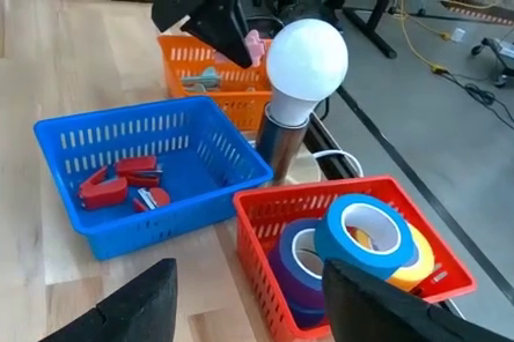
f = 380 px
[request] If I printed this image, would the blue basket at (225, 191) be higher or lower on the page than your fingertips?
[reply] higher
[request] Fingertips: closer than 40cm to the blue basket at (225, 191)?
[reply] yes
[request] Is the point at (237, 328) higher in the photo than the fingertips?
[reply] no
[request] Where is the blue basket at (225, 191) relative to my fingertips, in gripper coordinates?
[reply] left: 0.7cm, down: 2.9cm and forward: 16.6cm
